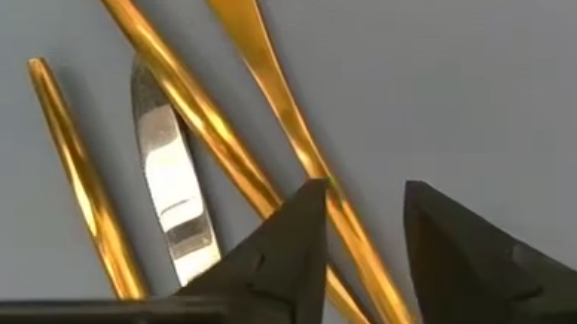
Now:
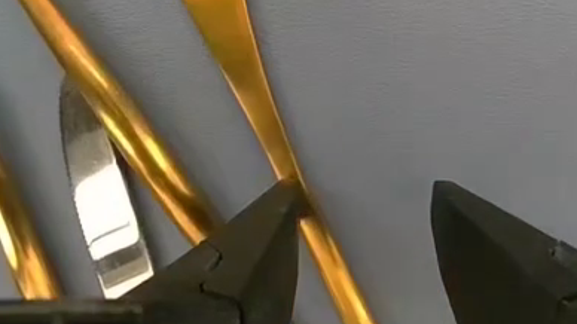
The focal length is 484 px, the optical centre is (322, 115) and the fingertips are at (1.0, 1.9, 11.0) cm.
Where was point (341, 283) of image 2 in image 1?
[365, 257]
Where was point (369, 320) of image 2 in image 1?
[392, 290]
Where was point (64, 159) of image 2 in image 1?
[135, 132]
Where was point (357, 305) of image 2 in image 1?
[380, 276]
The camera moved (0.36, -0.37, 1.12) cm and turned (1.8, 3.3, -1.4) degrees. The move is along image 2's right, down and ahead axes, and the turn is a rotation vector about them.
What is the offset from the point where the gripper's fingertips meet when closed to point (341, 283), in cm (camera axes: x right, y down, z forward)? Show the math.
Same point in image 1: (365, 257)
Lens distortion: small
Without the rotation = (365, 257) rotated by (-1.8, -3.3, 1.4) degrees = (334, 274)
Shift in y = 274 - 283 = -9 px, too small to triangulate
Depth by eye ~ 11.7 cm
Right of the camera = (x - centre x) * depth / focal length = (341 - 322) * 11.7 / 484 = 0.5 cm
Down from the camera = (y - centre y) * depth / focal length = (283 - 115) * 11.7 / 484 = 4.1 cm
From the fingertips = (right, down, depth) - fingertips = (0.5, 4.1, 11.7) - (1.0, 1.9, 11.0) = (-0.5, 2.2, 0.7) cm
Is that point where the fingertips would close? no
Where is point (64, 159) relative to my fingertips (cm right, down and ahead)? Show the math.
Same point in image 1: (135, 132)
Lens distortion: small
Without the rotation = (135, 132) rotated by (-1.8, -3.3, 1.4) degrees = (101, 143)
Shift in x = 101 - 64 = 37 px
Pixels from centre = 101 - 322 = -221 px
Depth = (focal length * move right - pixels from centre * move ahead) / shift = (484 * 0.36 - (-221) * 1.12) / 37 = (174.24 - (-247.52)) / 37 = 421.76 / 37 = 11.4 cm
Right of the camera = (x - centre x) * depth / focal length = (64 - 322) * 11.4 / 484 = -6.1 cm
Down from the camera = (y - centre y) * depth / focal length = (159 - 115) * 11.4 / 484 = 1.0 cm
From the fingertips = (right, down, depth) - fingertips = (-6.1, 1.0, 11.4) - (1.0, 1.9, 11.0) = (-7.1, -0.9, 0.4) cm
Is that point where the fingertips would close? no
